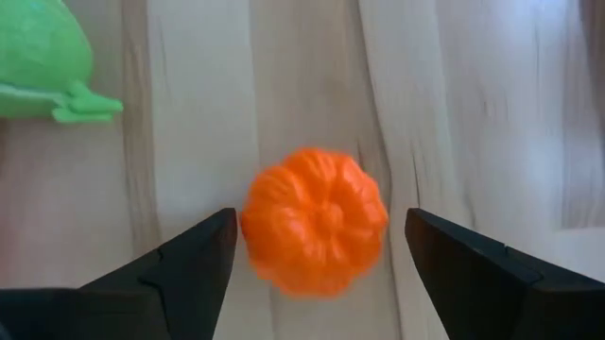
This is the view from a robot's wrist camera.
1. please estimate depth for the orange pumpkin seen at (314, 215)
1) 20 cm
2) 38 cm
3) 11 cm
3)
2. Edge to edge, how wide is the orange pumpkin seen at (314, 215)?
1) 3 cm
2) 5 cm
2)
